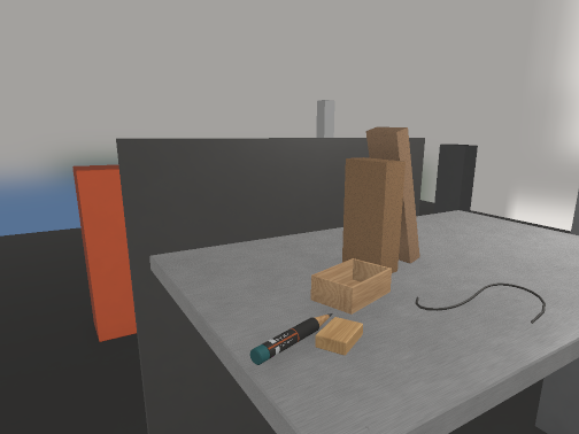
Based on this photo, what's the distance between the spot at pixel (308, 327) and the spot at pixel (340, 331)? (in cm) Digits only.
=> 3.8
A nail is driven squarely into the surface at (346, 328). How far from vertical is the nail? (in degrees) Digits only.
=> 0
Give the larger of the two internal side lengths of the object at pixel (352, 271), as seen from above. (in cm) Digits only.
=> 9.5
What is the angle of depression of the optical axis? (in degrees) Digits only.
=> 12
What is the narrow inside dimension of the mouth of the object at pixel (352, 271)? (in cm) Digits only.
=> 6.3
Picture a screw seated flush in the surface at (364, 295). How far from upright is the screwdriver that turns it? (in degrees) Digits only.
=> 90
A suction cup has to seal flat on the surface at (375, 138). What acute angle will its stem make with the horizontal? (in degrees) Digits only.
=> 15
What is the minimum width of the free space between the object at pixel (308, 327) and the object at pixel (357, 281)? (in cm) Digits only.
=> 3.0
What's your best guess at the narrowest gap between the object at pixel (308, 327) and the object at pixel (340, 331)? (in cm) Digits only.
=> 1.1
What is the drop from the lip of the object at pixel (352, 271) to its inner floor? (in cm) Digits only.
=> 3.4
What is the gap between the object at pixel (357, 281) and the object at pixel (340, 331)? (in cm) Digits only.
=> 4.5
